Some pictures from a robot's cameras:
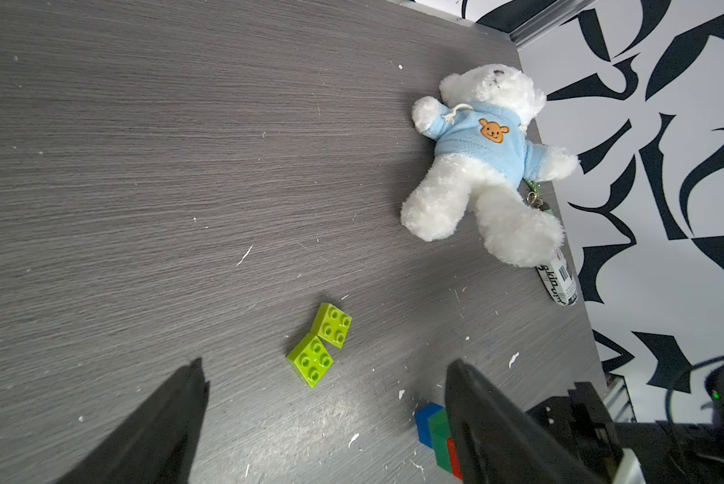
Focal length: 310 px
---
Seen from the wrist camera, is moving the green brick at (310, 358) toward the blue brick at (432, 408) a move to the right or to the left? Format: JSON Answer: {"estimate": "right"}
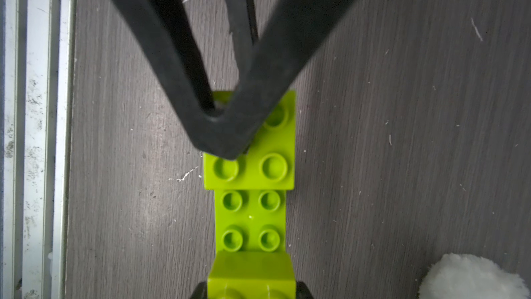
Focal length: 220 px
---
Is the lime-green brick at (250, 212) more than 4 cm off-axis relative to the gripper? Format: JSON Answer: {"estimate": false}
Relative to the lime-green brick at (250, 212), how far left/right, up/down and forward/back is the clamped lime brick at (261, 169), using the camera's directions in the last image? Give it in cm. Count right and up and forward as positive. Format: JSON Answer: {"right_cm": 0.4, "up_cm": 1.7, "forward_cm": -1.9}
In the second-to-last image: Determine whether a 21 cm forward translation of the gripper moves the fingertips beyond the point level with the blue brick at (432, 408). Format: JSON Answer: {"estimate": true}
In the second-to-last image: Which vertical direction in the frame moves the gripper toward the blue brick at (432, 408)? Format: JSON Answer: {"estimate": "down"}
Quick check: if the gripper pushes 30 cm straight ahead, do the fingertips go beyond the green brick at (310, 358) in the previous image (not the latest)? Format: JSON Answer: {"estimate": true}
